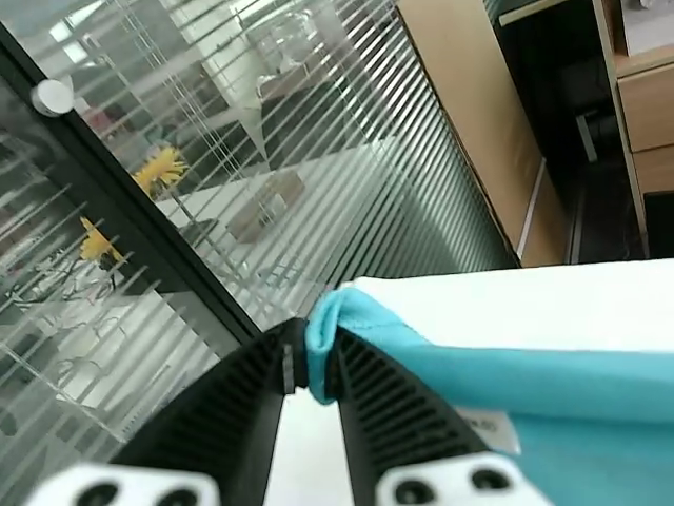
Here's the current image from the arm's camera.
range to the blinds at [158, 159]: 71.1 cm
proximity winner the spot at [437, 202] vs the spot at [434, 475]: The spot at [434, 475]
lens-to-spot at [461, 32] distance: 139.2 cm
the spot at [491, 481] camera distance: 7.5 cm
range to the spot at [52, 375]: 57.2 cm
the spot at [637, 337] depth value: 45.9 cm
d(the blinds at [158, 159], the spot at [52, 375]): 32.4 cm
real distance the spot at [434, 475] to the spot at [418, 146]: 127.0 cm
